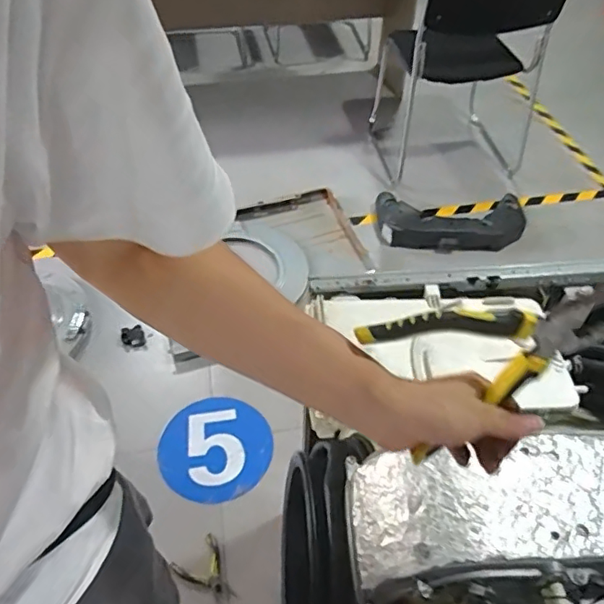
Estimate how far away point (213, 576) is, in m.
1.196
